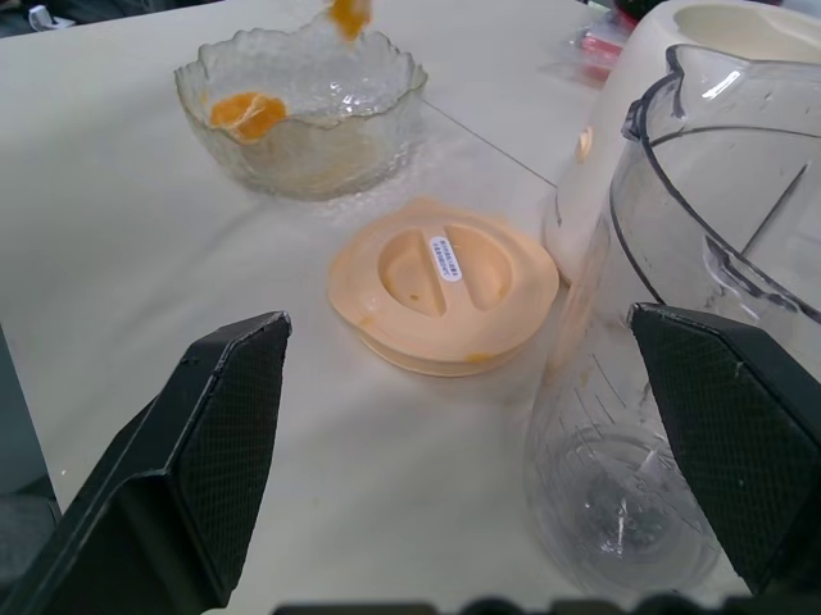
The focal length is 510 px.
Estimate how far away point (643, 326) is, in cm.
10.0
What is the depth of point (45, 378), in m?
0.27
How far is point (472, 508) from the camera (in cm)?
22.8
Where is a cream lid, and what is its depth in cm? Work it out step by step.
Pixel: (440, 287)
Endpoints: (349, 244), (531, 335)
Size in the image = sqrt((531 - 349)^2 + (335 - 244)^2) = 203 px
Actual size: about 12.7 cm
Depth = focal length * actual size / size in the image = 510 * 12.7 / 203 = 31.9 cm
